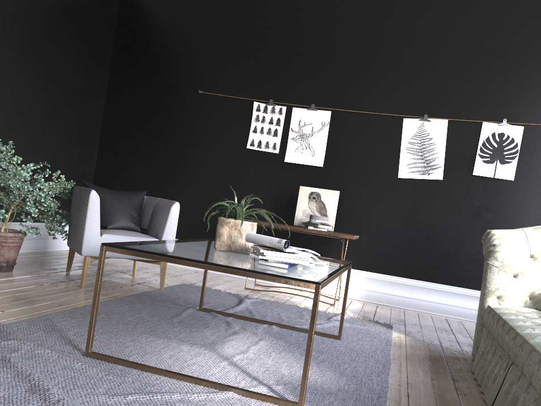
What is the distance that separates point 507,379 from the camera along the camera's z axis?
2474 millimetres

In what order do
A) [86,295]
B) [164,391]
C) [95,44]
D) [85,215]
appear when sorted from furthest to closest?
[95,44]
[85,215]
[86,295]
[164,391]

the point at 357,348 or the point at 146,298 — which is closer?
the point at 357,348

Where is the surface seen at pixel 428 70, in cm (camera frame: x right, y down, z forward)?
(173, -145, 550)

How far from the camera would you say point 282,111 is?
589 cm

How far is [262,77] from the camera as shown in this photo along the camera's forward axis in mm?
5983

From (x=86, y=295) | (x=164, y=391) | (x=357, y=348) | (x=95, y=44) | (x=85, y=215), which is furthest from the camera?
(x=95, y=44)

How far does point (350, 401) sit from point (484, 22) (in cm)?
459

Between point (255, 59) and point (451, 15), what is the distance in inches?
87.5

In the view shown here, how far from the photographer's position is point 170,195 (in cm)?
620

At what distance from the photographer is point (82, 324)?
296 centimetres

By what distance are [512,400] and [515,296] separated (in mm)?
1327

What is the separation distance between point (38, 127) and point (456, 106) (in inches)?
178

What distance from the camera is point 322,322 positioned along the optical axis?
400cm

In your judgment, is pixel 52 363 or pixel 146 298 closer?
pixel 52 363

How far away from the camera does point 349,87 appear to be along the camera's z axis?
571cm

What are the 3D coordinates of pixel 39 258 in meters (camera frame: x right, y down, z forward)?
(-2.39, 0.58, 5.15)

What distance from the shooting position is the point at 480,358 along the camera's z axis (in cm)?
316

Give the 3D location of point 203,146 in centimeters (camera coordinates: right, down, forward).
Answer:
(-81, -69, 612)

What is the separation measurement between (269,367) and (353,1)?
4526 millimetres

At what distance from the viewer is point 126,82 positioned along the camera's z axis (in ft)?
21.1

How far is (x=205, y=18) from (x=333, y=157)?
2.37 metres
